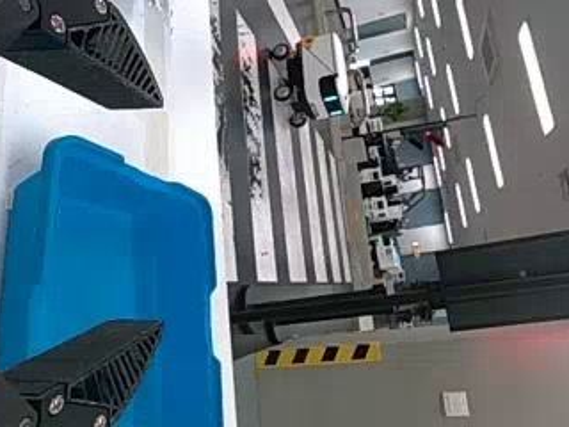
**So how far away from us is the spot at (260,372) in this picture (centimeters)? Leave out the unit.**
251.0

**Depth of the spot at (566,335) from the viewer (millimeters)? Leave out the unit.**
1946

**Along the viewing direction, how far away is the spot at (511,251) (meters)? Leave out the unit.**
1.547

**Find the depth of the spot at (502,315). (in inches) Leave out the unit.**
60.7

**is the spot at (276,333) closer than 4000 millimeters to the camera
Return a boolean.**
true

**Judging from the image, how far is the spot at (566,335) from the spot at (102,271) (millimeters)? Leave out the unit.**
2331

